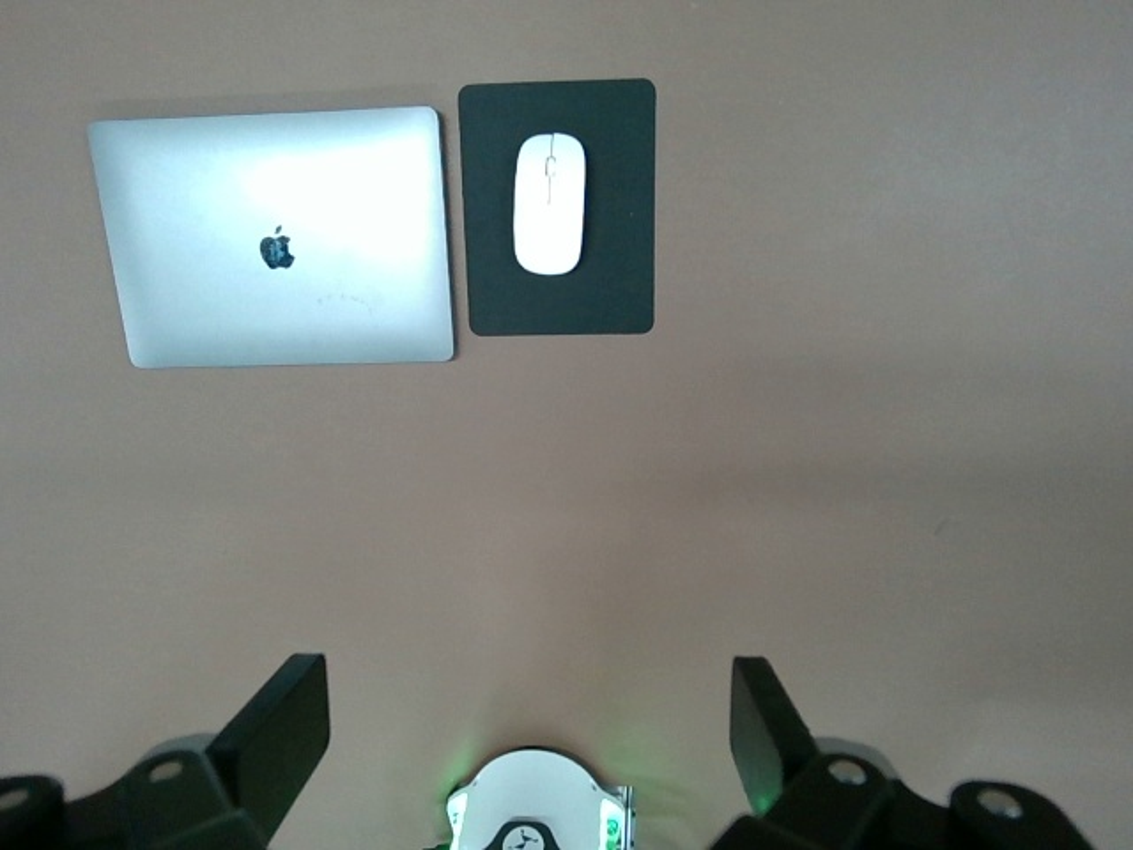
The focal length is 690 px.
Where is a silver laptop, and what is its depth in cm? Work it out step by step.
Pixel: (273, 238)
Endpoints: (110, 248), (444, 232)
Apparent span = √((444 - 110)² + (248 - 232)²) = 334 px
Actual span ≈ 30.4 cm
Depth = focal length × actual span / apparent span = 690 × 30.4 / 334 = 62.8 cm
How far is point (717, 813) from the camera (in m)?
0.732
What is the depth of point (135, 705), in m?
0.727
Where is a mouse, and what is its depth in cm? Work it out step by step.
Pixel: (553, 158)
Endpoints: (549, 133), (549, 275)
Apparent span = 275 - 133 = 142 px
Actual span ≈ 11.3 cm
Depth = focal length × actual span / apparent span = 690 × 11.3 / 142 = 54.9 cm
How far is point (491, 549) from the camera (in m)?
0.666
